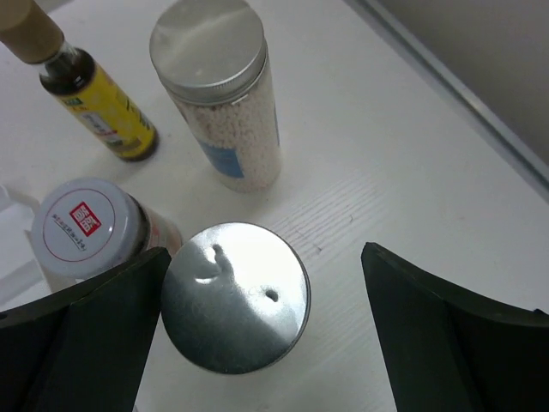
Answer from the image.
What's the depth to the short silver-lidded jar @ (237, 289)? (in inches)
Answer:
Around 4.7 inches.
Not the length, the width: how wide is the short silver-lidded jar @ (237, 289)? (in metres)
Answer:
About 0.053 metres.
